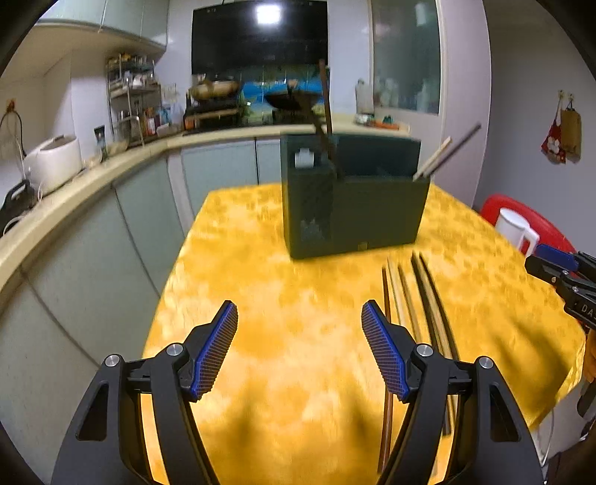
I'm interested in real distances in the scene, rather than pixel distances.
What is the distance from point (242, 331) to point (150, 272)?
30.56 inches

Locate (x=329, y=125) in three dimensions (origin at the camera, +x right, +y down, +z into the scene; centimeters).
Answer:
(4.0, -15.3, 25.5)

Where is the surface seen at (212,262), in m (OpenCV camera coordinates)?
(-0.125, 0.020, 0.320)

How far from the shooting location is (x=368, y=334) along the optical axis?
0.350 ft

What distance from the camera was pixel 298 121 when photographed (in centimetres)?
104.8

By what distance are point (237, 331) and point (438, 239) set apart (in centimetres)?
36.5

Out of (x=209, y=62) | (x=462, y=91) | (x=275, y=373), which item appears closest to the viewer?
(x=275, y=373)

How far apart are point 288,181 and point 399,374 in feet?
0.767

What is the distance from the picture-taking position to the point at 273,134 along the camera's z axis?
0.939 m

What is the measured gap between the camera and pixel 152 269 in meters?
0.810

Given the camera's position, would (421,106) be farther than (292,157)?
Yes

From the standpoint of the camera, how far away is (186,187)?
1030mm

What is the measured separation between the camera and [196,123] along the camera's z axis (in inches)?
47.37

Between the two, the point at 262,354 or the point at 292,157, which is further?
the point at 292,157

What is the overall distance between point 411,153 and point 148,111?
1.470 metres

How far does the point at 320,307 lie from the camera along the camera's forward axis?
0.251 m

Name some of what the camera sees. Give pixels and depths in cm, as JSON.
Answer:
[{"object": "yellow tablecloth", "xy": [261, 317], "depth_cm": 24.0}, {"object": "dark green utensil holder", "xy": [354, 202], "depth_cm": 28.2}]

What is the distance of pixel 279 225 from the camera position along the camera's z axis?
1.315 ft
